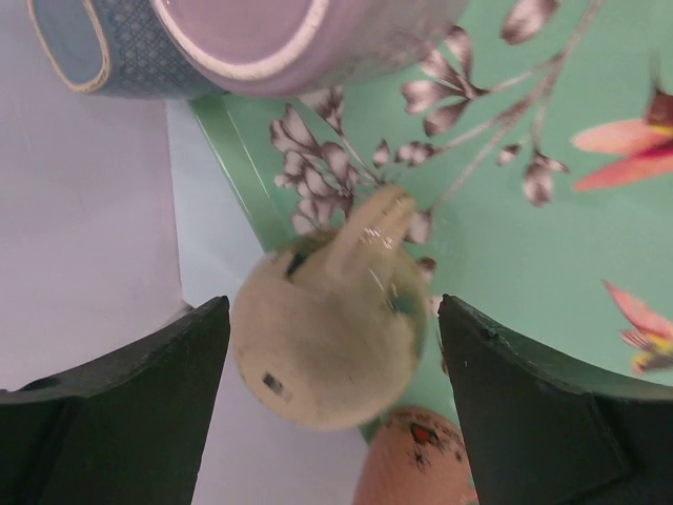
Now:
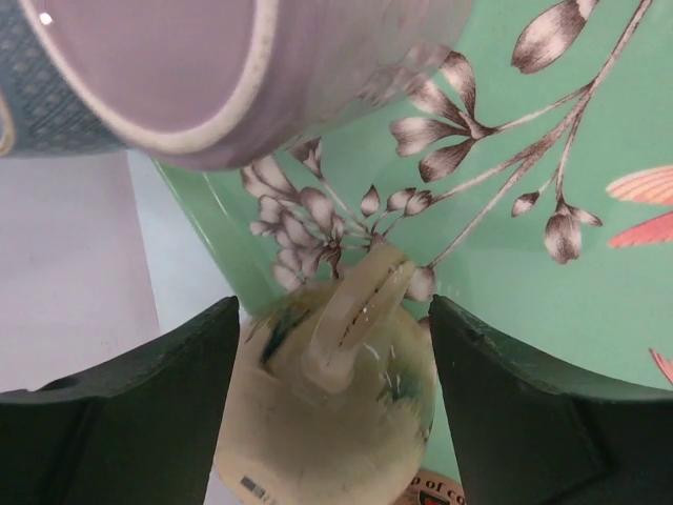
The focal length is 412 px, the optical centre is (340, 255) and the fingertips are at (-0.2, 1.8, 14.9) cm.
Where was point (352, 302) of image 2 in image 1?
[363, 223]
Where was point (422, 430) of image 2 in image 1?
[415, 347]
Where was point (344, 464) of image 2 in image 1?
[351, 357]
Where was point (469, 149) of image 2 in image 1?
[464, 108]
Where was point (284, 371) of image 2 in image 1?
[305, 283]
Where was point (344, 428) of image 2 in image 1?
[352, 328]
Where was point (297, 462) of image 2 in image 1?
[312, 355]
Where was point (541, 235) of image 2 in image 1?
[520, 181]
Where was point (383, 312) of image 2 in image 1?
[387, 241]
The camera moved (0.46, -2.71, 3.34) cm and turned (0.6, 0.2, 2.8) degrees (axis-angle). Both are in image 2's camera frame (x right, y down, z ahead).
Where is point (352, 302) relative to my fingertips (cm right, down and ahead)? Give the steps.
In image 1: (363, 223)
Lens distortion: small
With the camera's turn undone = (363, 223) rotated by (-0.6, -0.2, -2.8) degrees = (360, 226)
Shift in y = 226 - 302 = -76 px
Pixels from centre = 226 - 255 = -29 px
Depth = (focal length × move down - pixels from centre × move ahead) / shift = (412 × (-2.71) - (-29) × 3.34) / (-76) = (-1116.52 - (-96.86)) / (-76) = -1019.66 / (-76) = 13.4 cm
Right of the camera = (x - centre x) × depth / focal length = (352 - 340) × 13.4 / 412 = 0.4 cm
Down from the camera = (y - centre y) × depth / focal length = (302 - 255) × 13.4 / 412 = 1.5 cm
Offset = (right, down, depth) - fingertips = (0.4, 1.5, 13.4) - (-0.2, 1.8, 14.9) = (0.6, -0.3, -1.5) cm
Would closing now pinch that exact spot? maybe
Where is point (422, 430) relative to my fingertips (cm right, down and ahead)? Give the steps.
In image 1: (415, 347)
Lens distortion: small
With the camera's turn undone = (415, 347) rotated by (-0.6, -0.2, -2.8) degrees = (418, 348)
Shift in y = 348 - 430 = -82 px
Pixels from centre = 348 - 255 = 93 px
Depth = (focal length × move down - pixels from centre × move ahead) / shift = (412 × (-2.71) - 93 × 3.34) / (-82) = (-1116.52 - 310.62) / (-82) = -1427.14 / (-82) = 17.4 cm
Right of the camera = (x - centre x) × depth / focal length = (422 - 340) × 17.4 / 412 = 3.5 cm
Down from the camera = (y - centre y) × depth / focal length = (430 - 255) × 17.4 / 412 = 7.4 cm
Offset = (right, down, depth) - fingertips = (3.5, 7.4, 17.4) - (-0.2, 1.8, 14.9) = (3.7, 5.6, 2.5) cm
Would closing now pinch that exact spot? no
